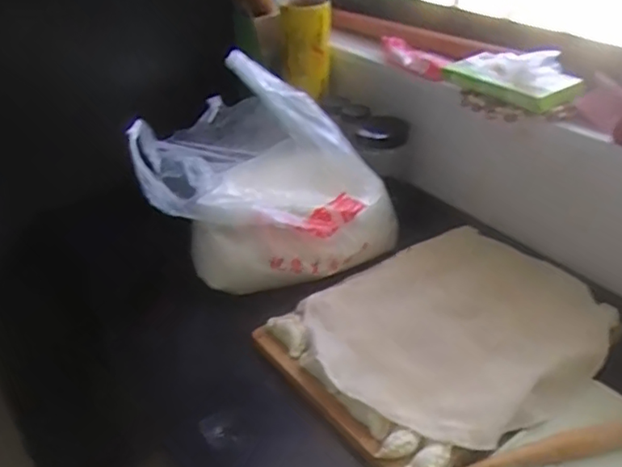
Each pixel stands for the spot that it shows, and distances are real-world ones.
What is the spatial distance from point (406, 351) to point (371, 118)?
52.7cm

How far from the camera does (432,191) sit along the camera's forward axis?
43.92 inches

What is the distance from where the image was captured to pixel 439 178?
1.103 m

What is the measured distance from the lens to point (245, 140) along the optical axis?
986 mm

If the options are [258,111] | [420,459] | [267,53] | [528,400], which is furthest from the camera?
[267,53]

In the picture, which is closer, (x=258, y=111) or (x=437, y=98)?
(x=258, y=111)

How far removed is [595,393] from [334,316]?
0.328 meters

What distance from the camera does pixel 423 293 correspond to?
0.823m

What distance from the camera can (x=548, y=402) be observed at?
696 mm

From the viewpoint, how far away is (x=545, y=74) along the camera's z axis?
0.846 m

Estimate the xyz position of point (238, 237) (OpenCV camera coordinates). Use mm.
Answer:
(-103, 5, 873)

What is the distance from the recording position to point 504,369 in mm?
692

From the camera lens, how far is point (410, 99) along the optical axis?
1.129 metres

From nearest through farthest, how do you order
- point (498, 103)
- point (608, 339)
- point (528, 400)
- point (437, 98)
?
point (528, 400), point (608, 339), point (498, 103), point (437, 98)

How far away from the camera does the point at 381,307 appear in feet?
2.666

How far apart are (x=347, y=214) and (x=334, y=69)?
0.410 meters

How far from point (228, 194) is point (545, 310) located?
0.456m

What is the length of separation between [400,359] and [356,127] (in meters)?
0.514

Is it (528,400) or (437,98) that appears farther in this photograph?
(437,98)

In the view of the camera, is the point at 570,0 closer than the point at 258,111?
No

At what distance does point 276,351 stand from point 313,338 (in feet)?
0.174

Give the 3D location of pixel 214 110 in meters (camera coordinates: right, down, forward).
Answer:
(-0.149, -0.191, 0.947)

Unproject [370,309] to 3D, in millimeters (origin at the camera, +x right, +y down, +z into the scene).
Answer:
(79, 101, 812)
